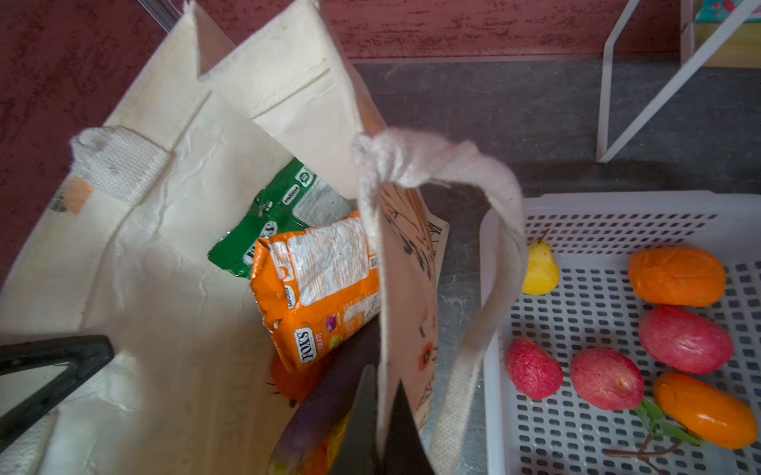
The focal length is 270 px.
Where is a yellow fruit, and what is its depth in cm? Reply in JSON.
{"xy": [543, 276], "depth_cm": 29.6}
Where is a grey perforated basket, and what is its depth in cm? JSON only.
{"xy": [551, 436], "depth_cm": 29.4}
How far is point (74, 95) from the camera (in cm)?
44.6
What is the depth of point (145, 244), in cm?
18.7
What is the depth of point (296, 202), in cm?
22.0
